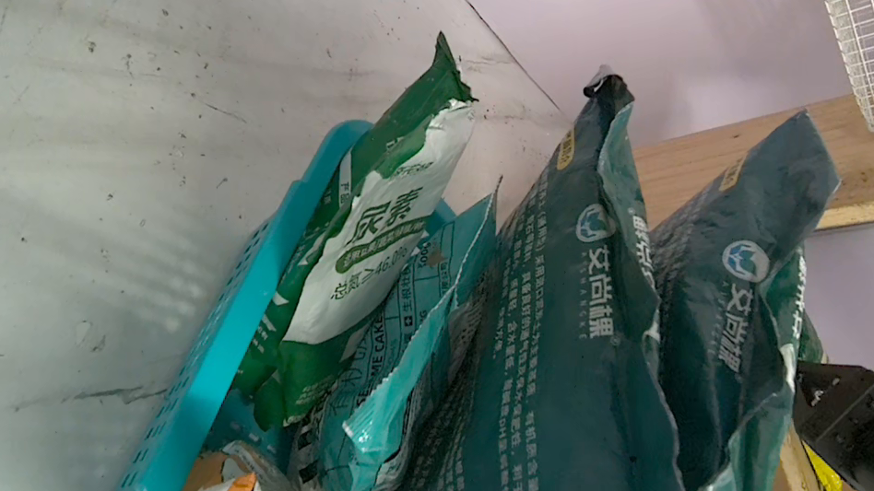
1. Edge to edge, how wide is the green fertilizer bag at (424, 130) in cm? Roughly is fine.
5 cm.
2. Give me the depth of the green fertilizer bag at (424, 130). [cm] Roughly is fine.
24 cm.
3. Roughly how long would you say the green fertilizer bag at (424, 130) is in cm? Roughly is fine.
21 cm.
